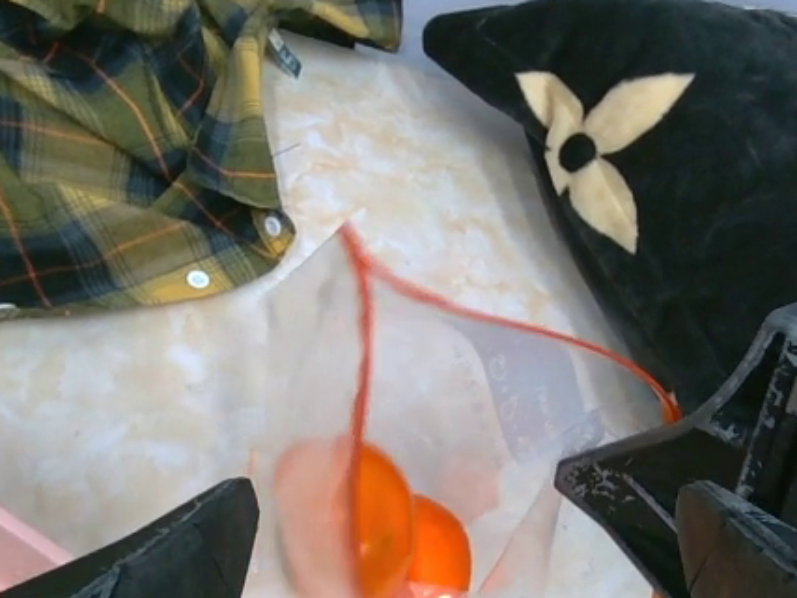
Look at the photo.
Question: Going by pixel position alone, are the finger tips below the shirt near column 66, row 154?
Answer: yes

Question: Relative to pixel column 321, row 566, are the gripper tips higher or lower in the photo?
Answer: higher

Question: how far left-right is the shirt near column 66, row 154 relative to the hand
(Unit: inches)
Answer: 8.7 to the left

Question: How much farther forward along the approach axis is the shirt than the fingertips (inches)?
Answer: 10.9

